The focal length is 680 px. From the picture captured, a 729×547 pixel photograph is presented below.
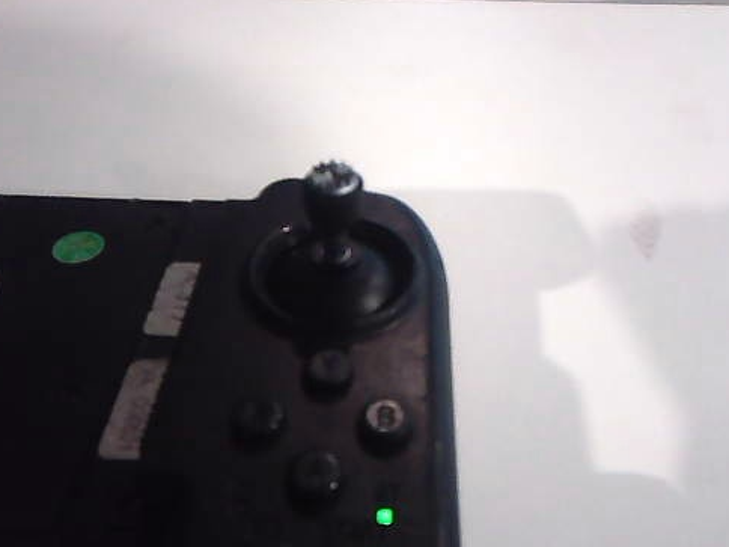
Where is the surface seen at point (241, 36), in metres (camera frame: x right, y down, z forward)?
(-0.042, -0.080, 0.238)

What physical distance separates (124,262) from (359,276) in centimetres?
5.2

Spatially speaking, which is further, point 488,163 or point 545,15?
point 545,15

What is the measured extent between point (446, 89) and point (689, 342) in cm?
10.9

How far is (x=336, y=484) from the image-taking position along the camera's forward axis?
0.091 m

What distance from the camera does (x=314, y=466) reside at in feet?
0.304

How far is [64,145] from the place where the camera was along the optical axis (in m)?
0.203

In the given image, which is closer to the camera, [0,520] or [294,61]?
[0,520]

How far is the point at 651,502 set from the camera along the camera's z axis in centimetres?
13.7

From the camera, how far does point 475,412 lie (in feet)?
0.490

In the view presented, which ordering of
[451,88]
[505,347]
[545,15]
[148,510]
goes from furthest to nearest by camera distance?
1. [545,15]
2. [451,88]
3. [505,347]
4. [148,510]

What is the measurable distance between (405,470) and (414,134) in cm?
13.4

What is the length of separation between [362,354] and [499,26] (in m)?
0.175

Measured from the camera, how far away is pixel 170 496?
95mm

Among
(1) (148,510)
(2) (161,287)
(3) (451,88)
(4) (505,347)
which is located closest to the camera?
(1) (148,510)

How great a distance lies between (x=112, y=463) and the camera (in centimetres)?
10.7

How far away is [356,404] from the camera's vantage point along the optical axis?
3.97 inches

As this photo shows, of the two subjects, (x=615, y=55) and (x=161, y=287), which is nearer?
(x=161, y=287)

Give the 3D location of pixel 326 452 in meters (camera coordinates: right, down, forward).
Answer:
(-0.005, 0.025, 0.094)

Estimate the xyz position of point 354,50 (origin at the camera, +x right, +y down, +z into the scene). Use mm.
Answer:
(-3, -75, 234)

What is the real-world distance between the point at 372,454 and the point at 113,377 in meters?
0.051

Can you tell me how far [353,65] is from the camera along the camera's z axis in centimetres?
22.9

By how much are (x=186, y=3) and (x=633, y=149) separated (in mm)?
161
